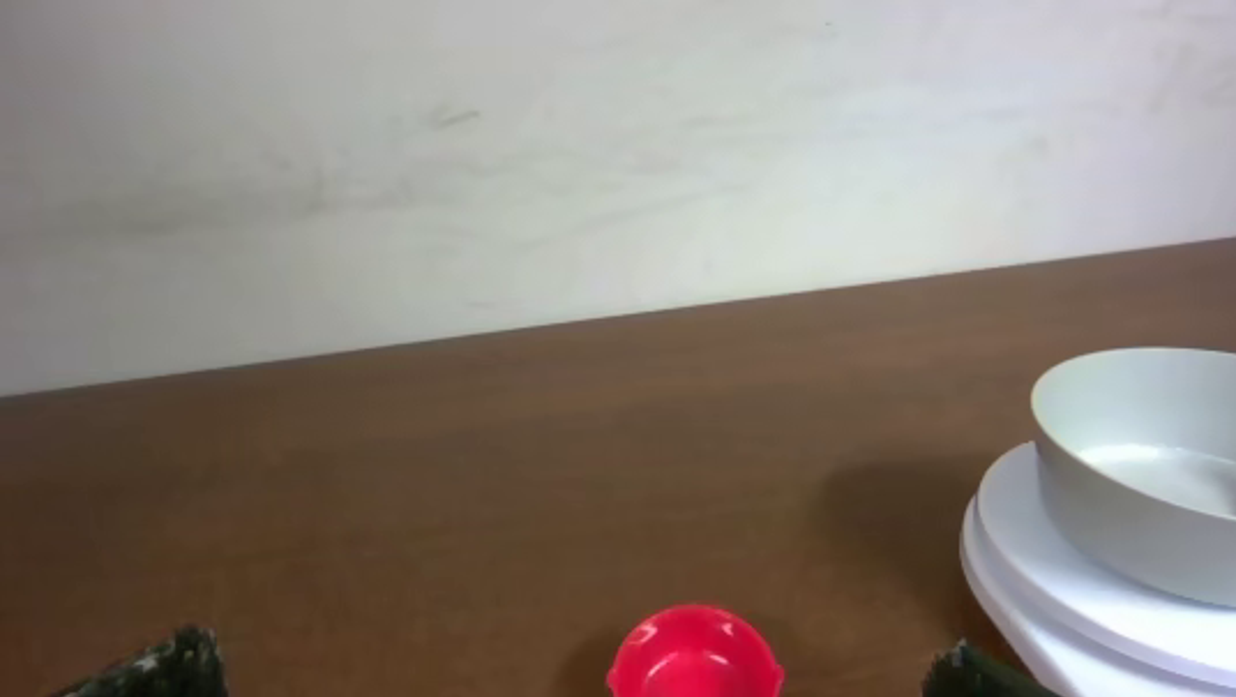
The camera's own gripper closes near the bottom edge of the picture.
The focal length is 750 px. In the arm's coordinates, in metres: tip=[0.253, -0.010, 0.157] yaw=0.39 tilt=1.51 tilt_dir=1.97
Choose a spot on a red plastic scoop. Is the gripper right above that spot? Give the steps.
Red plastic scoop: pixel (695, 677)
Going straight down, the gripper lands: below the picture
Error right in the picture ≈ 0.023 m
Error up in the picture ≈ 0.133 m
Picture right, in the arm's axes = (cos(yaw), sin(yaw)) = (cos(0.39), sin(0.39)) = (0.925, 0.380)
Picture up, in the arm's axes = (-sin(yaw), cos(yaw)) = (-0.380, 0.925)
Move = error right · picture right + error up · picture up = 0.023 · (0.925, 0.380) + 0.133 · (-0.380, 0.925) = (-0.029, 0.132) m
Target = tip + move = (0.253, -0.010) + (-0.029, 0.132) = (0.224, 0.122) m
Distance to move = √((-0.029)² + 0.132²) = 0.135 m
Lined up (within 0.02 m)? 0.135 ≥ 0.02, so no
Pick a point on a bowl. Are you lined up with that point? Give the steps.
Bowl: pixel (1181, 428)
Going straight down, the gripper lands: below the picture
Error right in the picture ≈ 0.242 m
Error up in the picture ≈ 0.205 m
Picture right, in the arm's axes = (cos(yaw), sin(yaw)) = (cos(0.39), sin(0.39)) = (0.925, 0.380)
Picture up, in the arm's axes = (-sin(yaw), cos(yaw)) = (-0.380, 0.925)
Move = error right · picture right + error up · picture up = 0.242 · (0.925, 0.380) + 0.205 · (-0.380, 0.925) = (0.146, 0.282) m
Target = tip + move = (0.253, -0.010) + (0.146, 0.282) = (0.399, 0.272) m
Distance to move = √(0.146² + 0.282²) = 0.318 m
Lined up (within 0.02 m)? 0.318 ≥ 0.02, so no
